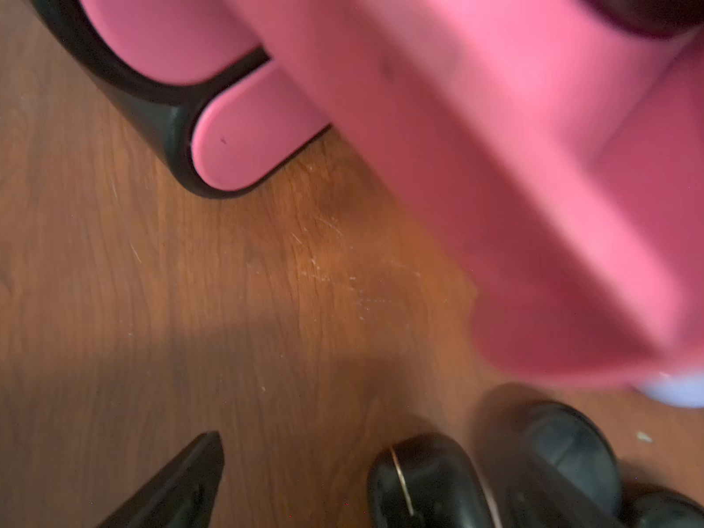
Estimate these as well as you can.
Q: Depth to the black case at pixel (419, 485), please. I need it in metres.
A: 0.114
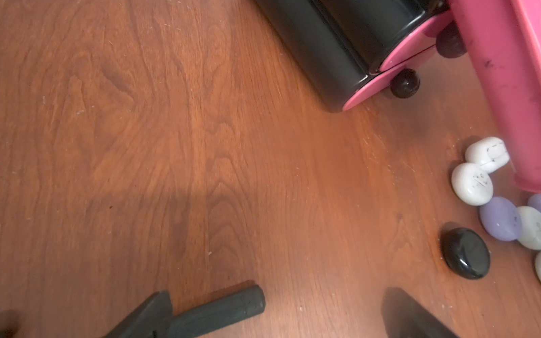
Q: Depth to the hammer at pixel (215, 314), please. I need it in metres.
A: 0.164
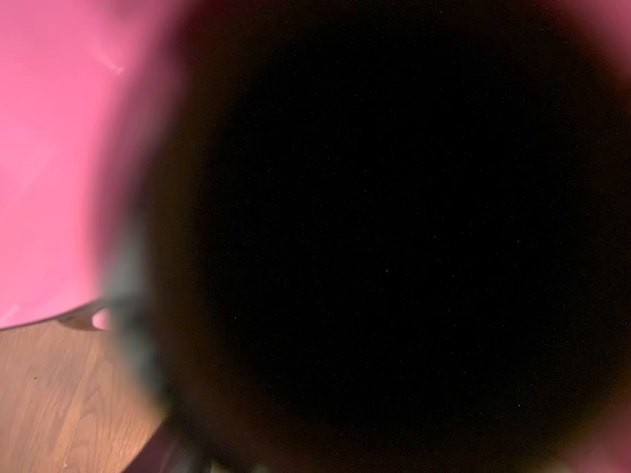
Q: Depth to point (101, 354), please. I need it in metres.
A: 0.195
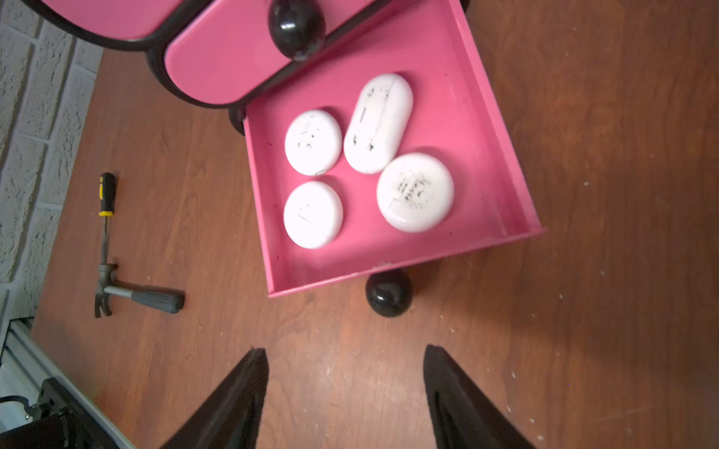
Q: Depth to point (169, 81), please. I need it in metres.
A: 0.146
